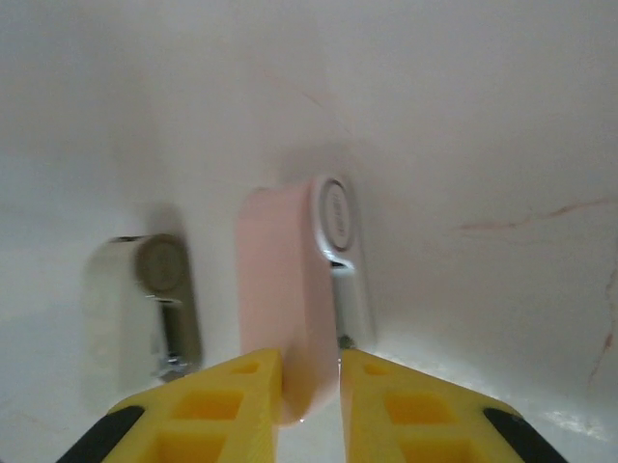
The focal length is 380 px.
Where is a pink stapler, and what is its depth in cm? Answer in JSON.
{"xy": [301, 272], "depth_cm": 9.4}
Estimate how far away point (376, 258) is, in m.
0.120
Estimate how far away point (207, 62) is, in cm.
14.2
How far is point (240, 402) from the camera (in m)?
0.068
